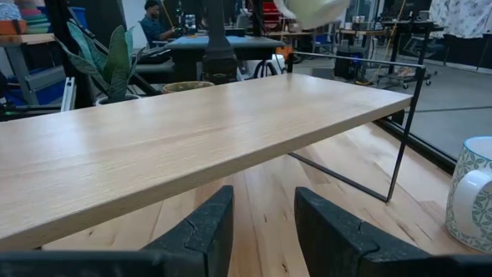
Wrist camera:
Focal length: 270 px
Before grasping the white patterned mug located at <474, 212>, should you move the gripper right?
Yes
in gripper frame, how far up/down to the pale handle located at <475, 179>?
The TCP, moving up or down in the gripper's frame to center on the pale handle located at <475, 179>, needs to go 7.0 centimeters down.
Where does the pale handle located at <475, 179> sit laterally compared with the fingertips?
I need to move sideways to line up with the pale handle located at <475, 179>, and the move is 23.9 centimeters right.
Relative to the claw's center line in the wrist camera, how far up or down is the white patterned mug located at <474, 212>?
From the hand camera's perspective, the white patterned mug located at <474, 212> is offset from the gripper centerline by 10.5 centimeters down.
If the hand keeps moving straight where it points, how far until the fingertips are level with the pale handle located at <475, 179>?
The approach depth from the fingertips to the pale handle located at <475, 179> is about 15.7 centimeters.
